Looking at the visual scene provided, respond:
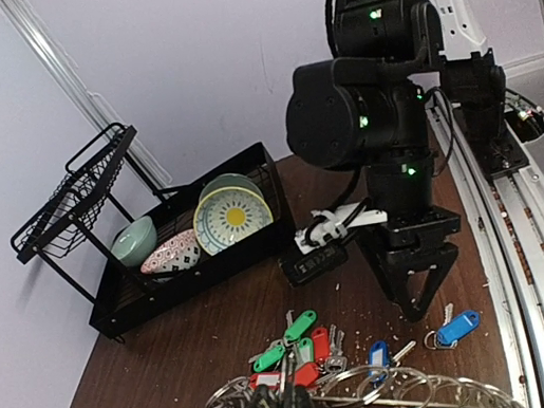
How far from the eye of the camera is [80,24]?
67.1cm

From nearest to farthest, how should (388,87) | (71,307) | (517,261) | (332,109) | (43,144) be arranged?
(332,109) < (388,87) < (517,261) < (71,307) < (43,144)

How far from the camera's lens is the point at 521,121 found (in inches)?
18.07

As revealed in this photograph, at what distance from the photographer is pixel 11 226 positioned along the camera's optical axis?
55.6 cm

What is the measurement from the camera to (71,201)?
25.74 inches

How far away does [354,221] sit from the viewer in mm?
274

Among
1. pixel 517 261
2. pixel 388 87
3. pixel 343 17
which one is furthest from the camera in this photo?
pixel 517 261

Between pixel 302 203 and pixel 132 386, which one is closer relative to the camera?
pixel 132 386

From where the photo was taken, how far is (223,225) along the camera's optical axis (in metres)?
0.574

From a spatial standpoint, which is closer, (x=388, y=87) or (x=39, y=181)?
(x=388, y=87)

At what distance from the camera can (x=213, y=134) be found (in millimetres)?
831

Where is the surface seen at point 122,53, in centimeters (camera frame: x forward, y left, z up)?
(71.4, 34.2, 34.4)

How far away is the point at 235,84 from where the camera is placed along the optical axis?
2.412 ft

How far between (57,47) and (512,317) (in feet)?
3.317

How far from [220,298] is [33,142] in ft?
1.754

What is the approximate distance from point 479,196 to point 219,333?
1.339 ft

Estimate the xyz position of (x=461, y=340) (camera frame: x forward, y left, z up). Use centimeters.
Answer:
(30.2, -18.9, -13.5)

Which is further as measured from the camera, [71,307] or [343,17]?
[71,307]

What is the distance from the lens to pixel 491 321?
0.969 ft

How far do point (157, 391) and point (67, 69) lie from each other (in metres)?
0.754

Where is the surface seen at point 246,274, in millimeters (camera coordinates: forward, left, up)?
(548, 40, -110)

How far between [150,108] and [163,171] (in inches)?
7.56

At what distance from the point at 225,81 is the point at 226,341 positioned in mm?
530
